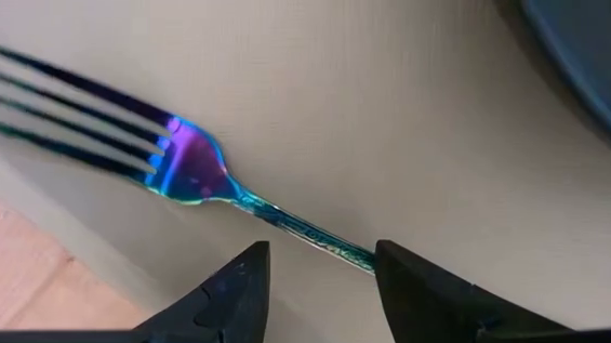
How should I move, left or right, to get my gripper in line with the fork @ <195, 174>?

Left

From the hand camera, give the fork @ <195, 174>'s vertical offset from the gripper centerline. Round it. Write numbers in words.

One inch up

